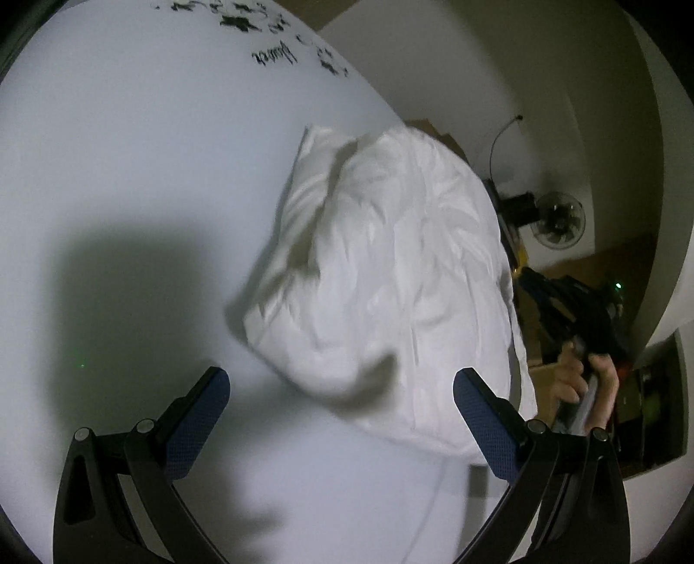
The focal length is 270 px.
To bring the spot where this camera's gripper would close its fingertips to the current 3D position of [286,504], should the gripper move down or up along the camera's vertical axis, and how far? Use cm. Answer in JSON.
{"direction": "down", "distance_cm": 9.1}

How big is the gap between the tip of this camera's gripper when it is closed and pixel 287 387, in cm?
4.2

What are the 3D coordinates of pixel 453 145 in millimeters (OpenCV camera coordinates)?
(652, -842, 1335)

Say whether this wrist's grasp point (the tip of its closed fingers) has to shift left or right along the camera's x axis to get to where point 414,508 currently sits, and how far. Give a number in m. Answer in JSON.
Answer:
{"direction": "right", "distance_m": 0.072}

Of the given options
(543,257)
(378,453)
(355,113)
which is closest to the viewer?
(378,453)

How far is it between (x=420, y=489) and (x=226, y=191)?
31.0 centimetres

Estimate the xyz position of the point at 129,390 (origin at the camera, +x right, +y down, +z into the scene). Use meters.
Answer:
(-0.093, 0.044, 0.084)

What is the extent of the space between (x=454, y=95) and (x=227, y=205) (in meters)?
1.750

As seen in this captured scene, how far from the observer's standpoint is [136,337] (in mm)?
93

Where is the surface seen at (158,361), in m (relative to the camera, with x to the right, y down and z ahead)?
(-0.083, 0.033, 0.098)

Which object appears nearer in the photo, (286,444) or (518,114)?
(286,444)

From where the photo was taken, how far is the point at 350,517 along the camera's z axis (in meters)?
0.145

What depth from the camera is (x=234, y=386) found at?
12.4 centimetres

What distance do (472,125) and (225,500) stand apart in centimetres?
194.0

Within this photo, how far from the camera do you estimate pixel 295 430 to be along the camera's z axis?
0.141m

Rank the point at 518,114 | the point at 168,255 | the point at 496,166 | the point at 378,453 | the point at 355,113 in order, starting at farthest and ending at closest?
the point at 496,166 > the point at 518,114 > the point at 355,113 > the point at 378,453 > the point at 168,255

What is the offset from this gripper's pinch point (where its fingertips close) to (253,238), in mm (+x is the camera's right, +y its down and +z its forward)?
(-53, -65, 25)

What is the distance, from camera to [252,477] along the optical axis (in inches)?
4.39

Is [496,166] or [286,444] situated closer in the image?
[286,444]

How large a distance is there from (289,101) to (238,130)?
0.092 metres

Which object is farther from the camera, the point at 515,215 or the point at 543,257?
the point at 543,257

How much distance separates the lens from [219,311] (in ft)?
0.421

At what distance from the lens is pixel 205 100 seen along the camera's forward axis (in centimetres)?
14.5

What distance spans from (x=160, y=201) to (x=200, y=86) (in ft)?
0.378

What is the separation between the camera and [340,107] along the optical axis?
292mm

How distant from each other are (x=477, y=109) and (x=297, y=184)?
1745 mm

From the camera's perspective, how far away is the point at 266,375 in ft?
0.456
